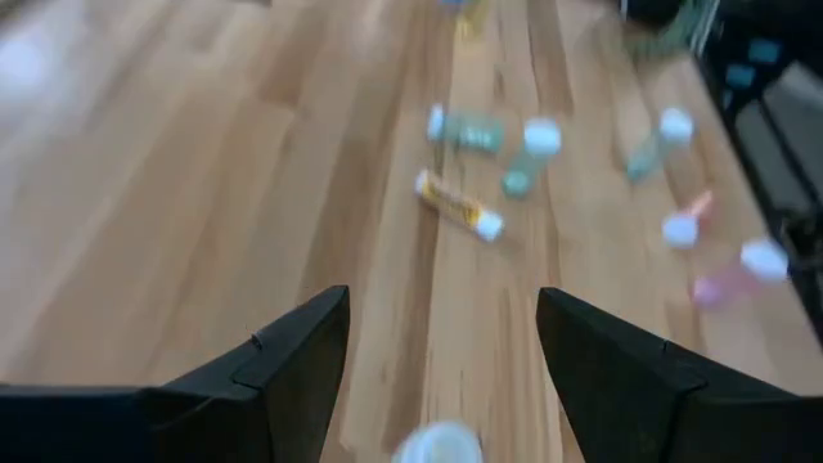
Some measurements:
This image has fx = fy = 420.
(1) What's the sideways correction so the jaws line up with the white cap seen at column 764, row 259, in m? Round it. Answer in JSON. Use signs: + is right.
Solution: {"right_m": 0.23}
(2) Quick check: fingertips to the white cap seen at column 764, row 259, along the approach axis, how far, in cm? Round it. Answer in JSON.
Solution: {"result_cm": 16}
